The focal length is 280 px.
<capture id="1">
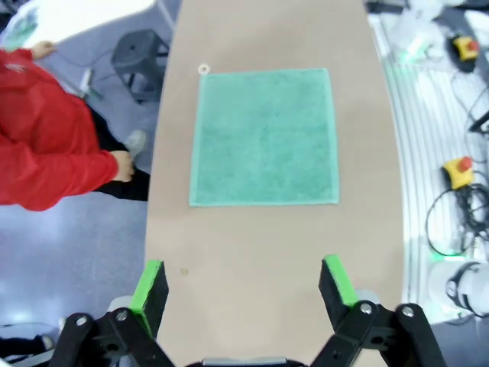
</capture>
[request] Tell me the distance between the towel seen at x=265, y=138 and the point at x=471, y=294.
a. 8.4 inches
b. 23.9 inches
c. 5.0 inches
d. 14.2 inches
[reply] b
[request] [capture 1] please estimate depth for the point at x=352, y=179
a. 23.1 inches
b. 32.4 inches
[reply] a
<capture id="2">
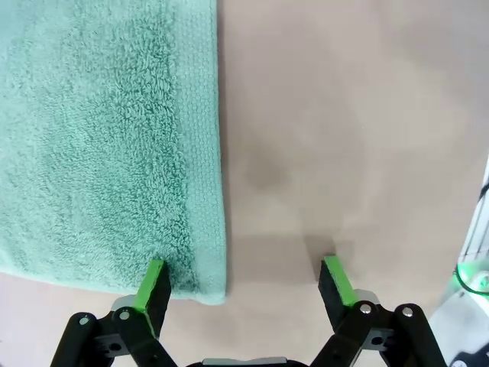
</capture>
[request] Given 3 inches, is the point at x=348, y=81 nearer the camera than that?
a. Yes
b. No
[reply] b
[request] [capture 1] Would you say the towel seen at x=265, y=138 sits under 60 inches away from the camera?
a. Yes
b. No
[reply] a
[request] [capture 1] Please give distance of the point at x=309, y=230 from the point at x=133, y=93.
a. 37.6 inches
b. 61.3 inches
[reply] b
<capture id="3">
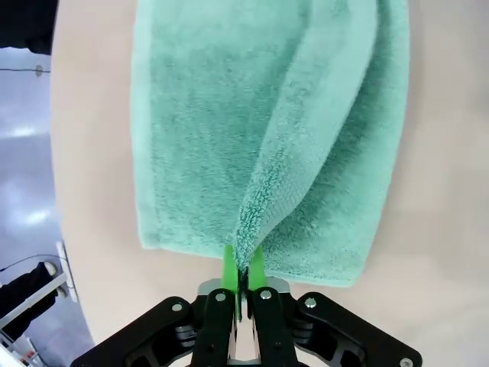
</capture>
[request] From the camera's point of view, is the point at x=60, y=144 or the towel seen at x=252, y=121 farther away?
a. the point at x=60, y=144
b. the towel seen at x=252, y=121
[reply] a
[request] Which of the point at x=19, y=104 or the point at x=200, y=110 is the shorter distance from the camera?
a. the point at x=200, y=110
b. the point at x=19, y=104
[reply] a
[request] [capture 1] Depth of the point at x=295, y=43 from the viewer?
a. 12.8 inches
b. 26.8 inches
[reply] b
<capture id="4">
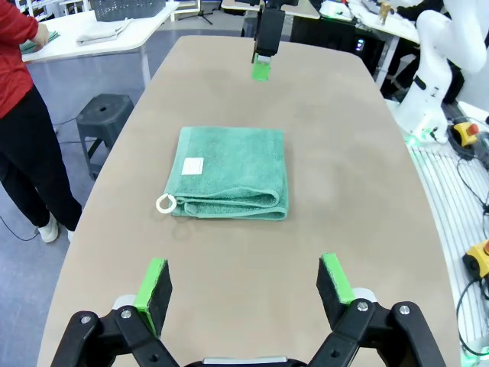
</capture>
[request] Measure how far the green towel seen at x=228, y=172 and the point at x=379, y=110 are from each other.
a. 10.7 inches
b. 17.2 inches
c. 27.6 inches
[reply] b
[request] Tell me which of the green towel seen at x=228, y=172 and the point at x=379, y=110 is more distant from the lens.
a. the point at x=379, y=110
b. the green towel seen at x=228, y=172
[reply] a
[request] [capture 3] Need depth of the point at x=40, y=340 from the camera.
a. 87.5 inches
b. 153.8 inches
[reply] a
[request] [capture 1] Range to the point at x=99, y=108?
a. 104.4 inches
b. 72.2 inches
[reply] b
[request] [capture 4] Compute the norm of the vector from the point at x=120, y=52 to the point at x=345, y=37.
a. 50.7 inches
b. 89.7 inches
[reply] b
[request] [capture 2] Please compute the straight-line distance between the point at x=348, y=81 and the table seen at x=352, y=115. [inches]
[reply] 0.6 inches
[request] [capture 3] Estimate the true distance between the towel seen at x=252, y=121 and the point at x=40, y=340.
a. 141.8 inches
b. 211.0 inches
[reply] a
